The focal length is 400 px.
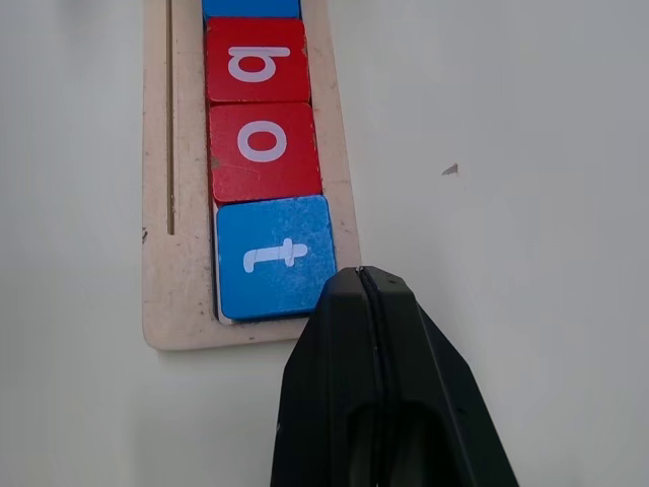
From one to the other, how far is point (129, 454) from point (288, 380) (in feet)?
0.24

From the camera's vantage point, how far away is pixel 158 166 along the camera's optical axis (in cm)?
12.0

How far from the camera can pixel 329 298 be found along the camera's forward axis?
77 mm

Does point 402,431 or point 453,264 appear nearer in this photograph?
point 402,431

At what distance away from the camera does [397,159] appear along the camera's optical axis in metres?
0.14

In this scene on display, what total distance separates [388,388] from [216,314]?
6.2 cm

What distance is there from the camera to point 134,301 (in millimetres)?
115

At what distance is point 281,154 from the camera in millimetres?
118

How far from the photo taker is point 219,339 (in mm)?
109

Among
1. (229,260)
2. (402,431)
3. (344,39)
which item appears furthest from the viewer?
(344,39)

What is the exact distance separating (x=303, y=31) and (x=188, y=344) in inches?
4.13

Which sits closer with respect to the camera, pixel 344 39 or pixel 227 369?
pixel 227 369

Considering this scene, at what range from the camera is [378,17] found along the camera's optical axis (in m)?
0.15

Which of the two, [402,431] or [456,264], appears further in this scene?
[456,264]

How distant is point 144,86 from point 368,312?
0.10m

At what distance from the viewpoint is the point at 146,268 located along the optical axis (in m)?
0.11

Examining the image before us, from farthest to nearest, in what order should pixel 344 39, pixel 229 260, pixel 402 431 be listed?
pixel 344 39
pixel 229 260
pixel 402 431

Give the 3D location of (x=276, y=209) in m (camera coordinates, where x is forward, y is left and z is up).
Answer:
(0.113, 0.012, 0.009)

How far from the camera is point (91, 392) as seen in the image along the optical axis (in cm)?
11.2

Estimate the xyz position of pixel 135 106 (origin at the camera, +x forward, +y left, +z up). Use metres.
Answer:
(0.130, 0.059, 0.044)

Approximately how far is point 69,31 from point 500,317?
0.17m

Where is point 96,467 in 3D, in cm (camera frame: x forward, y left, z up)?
(10.9, 6.1, -6.2)

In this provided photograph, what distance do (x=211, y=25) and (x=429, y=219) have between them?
9.4 cm
